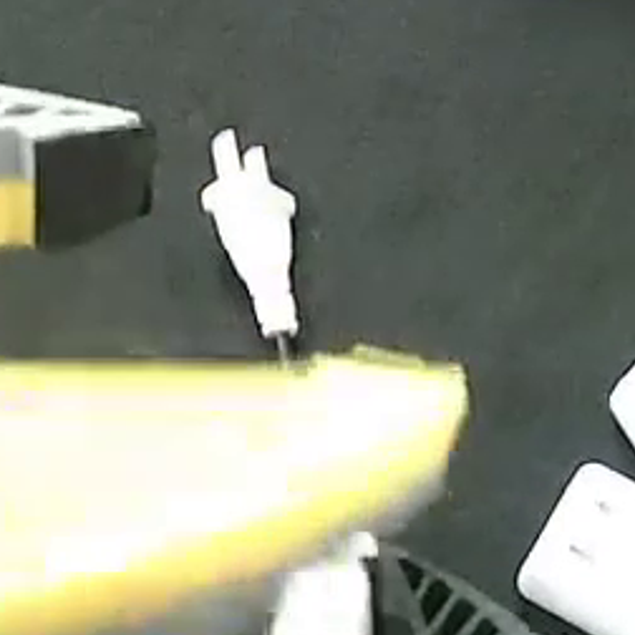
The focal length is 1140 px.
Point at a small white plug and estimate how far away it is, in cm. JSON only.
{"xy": [248, 205], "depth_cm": 27.5}
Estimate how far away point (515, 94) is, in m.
0.311
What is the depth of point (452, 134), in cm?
30.5
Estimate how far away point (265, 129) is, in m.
0.308
